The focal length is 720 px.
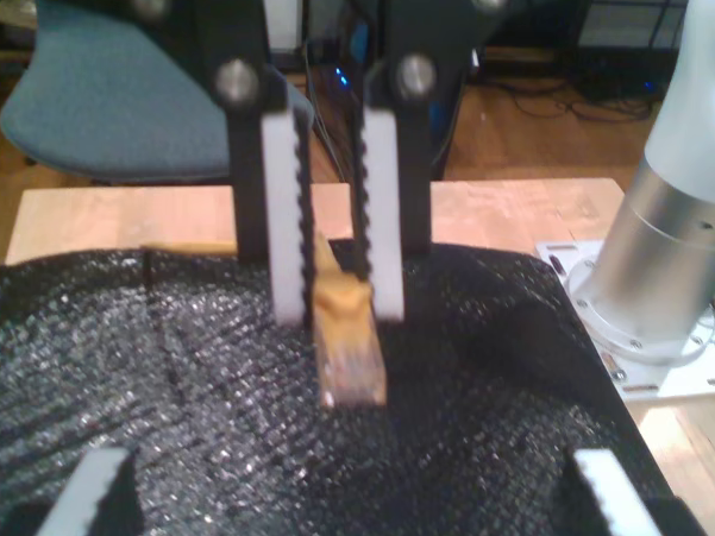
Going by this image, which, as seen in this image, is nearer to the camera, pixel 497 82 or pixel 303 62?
pixel 303 62

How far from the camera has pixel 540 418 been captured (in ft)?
1.493

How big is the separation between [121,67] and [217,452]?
1.075m

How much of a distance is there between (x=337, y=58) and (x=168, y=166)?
792 millimetres

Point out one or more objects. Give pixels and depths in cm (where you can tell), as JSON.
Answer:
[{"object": "blue chair", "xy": [114, 95], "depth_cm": 125.1}, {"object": "plug", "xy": [349, 354]}]

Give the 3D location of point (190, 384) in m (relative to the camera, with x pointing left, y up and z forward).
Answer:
(0.102, -0.071, 0.444)

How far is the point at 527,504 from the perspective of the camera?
407 mm

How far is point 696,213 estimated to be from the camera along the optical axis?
51.1 centimetres

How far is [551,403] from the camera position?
18.34 inches

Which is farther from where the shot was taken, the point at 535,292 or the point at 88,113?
the point at 88,113

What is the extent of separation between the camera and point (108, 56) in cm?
134.3

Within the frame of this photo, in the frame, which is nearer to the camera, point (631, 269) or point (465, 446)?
point (465, 446)

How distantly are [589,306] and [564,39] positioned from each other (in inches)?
74.11

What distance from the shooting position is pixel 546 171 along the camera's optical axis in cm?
198.5

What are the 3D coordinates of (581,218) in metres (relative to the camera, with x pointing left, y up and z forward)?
(-0.227, 0.051, 0.737)

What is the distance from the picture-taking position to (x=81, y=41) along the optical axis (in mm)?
1374

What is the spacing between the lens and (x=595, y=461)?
0.379 ft

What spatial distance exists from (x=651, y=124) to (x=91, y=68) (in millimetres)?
1636
